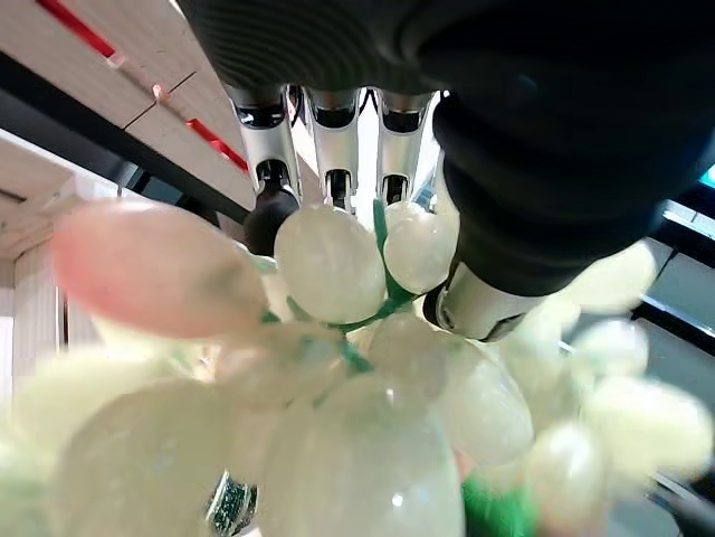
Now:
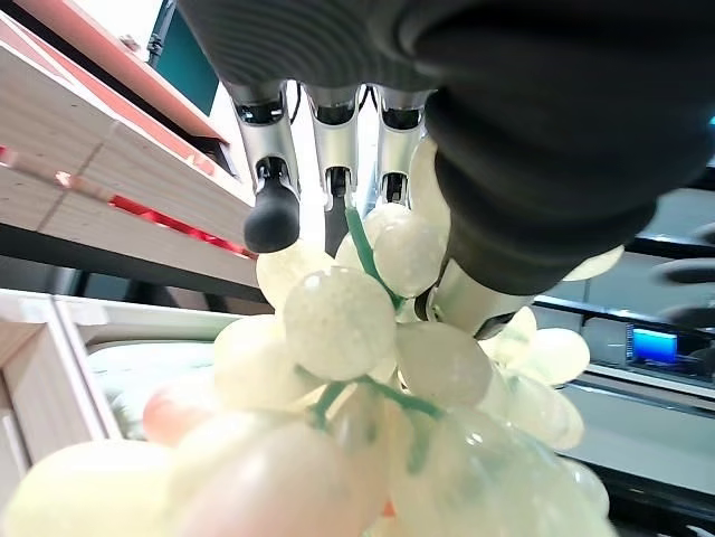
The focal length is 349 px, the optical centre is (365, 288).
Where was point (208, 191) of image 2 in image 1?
hidden
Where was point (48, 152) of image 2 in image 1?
[150, 66]
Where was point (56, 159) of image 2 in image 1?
[155, 73]
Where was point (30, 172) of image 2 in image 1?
[132, 78]
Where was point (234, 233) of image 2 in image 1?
hidden
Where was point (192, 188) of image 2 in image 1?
hidden
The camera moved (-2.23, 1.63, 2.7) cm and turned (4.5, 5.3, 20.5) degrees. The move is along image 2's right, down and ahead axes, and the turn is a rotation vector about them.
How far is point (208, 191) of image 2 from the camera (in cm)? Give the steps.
Match in image 1: hidden, so can't triangulate
Estimated depth ≈ 38.5 cm
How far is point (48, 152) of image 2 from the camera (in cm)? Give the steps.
Match in image 1: (150, 66)
Lens distortion: small
With the camera's turn undone = (150, 66) rotated by (-4.5, -5.3, -20.5) degrees = (49, 184)
Parallax in y = 184 − 152 = 32 px
Pixels from centre = 184 − 288 = -104 px
Depth = (focal length × move down − pixels from centre × move ahead) ÷ parallax = (349 × 1.63 − (-104) × 2.7) ÷ 32 = (568.87 − (-280.8)) ÷ 32 = 849.67 ÷ 32 = 26.6 cm
